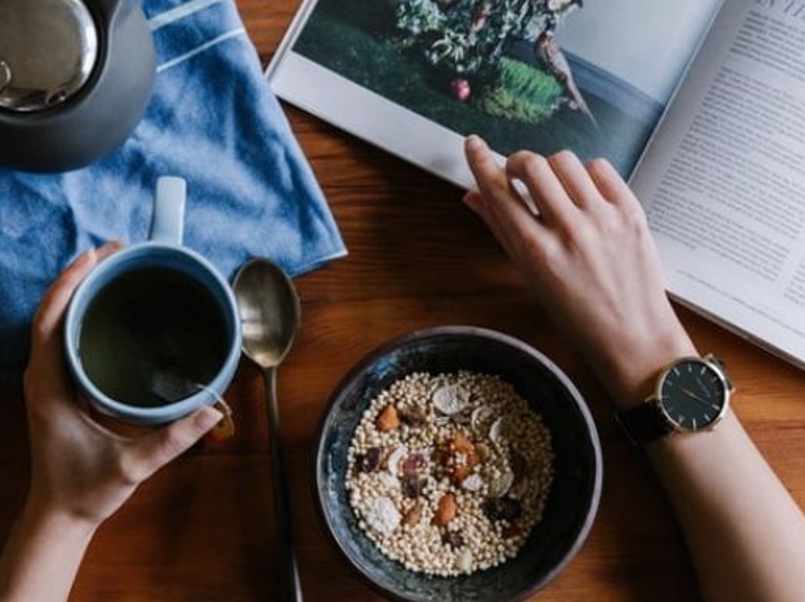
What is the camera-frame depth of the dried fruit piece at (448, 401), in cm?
75.0
